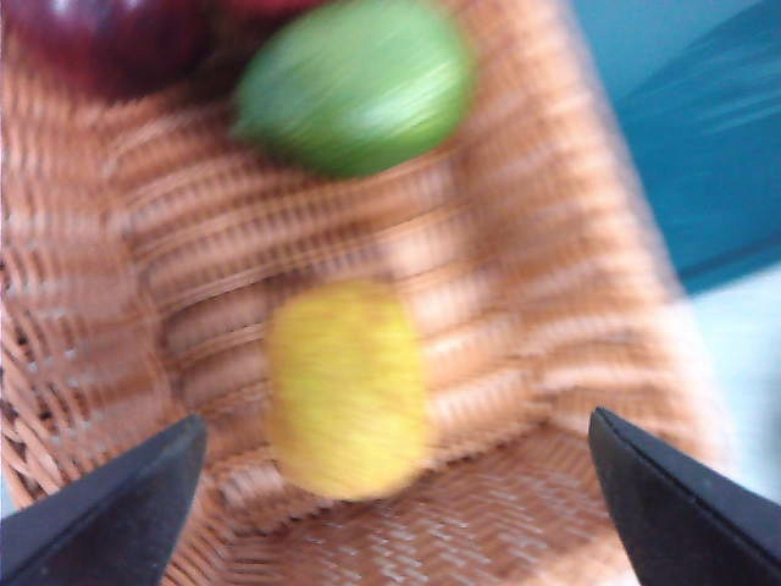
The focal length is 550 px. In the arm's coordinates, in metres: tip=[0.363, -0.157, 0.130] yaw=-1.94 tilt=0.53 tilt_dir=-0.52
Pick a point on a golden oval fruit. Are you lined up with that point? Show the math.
Golden oval fruit: pixel (348, 391)
Going straight down, the gripper lands at: (389, 414)
Gap right in the picture ≈ -0.013 m
Gap up in the picture ≈ 0.008 m
Picture right, in the arm's axes = (cos(yaw), sin(yaw)) = (cos(-1.94), sin(-1.94)) = (-0.361, -0.933)
Picture up, in the arm's axes = (-sin(yaw), cos(yaw)) = (0.933, -0.361)
Move = gap right × picture right + gap up × picture up = -0.013 × (-0.361, -0.933) + 0.008 × (0.933, -0.361) = (0.012, 0.009) m
Goal = tip + move = (0.363, -0.157) + (0.012, 0.009) = (0.375, -0.148) m
Distance to move = √(0.012² + 0.009²) = 0.015 m
Lined up (within 0.02 m)? 0.015 < 0.02, so yes
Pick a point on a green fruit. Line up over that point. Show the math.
Green fruit: pixel (355, 86)
Going straight down, the gripper lands at: (389, 414)
Gap right in the picture ≈ -0.012 m
Gap up in the picture ≈ 0.105 m
Picture right, in the arm's axes = (cos(yaw), sin(yaw)) = (cos(-1.94), sin(-1.94)) = (-0.361, -0.933)
Picture up, in the arm's axes = (-sin(yaw), cos(yaw)) = (0.933, -0.361)
Move = gap right × picture right + gap up × picture up = -0.012 × (-0.361, -0.933) + 0.105 × (0.933, -0.361) = (0.102, -0.027) m
Goal = tip + move = (0.363, -0.157) + (0.102, -0.027) = (0.465, -0.184) m
Distance to move = √(0.102² + (-0.027)²) = 0.106 m
Lined up to begin with (within 0.02 m)? 0.106 ≥ 0.02, so no
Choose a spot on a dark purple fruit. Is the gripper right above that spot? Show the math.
Dark purple fruit: pixel (111, 42)
Going straight down, the gripper lands at: (389, 414)
Gap right in the picture ≈ -0.087 m
Gap up in the picture ≈ 0.114 m
Picture right, in the arm's axes = (cos(yaw), sin(yaw)) = (cos(-1.94), sin(-1.94)) = (-0.361, -0.933)
Picture up, in the arm's axes = (-sin(yaw), cos(yaw)) = (0.933, -0.361)
Move = gap right × picture right + gap up × picture up = -0.087 × (-0.361, -0.933) + 0.114 × (0.933, -0.361) = (0.138, 0.040) m
Goal = tip + move = (0.363, -0.157) + (0.138, 0.040) = (0.501, -0.117) m
Distance to move = √(0.138² + 0.040²) = 0.144 m
Lined up (within 0.02 m)? 0.144 ≥ 0.02, so no
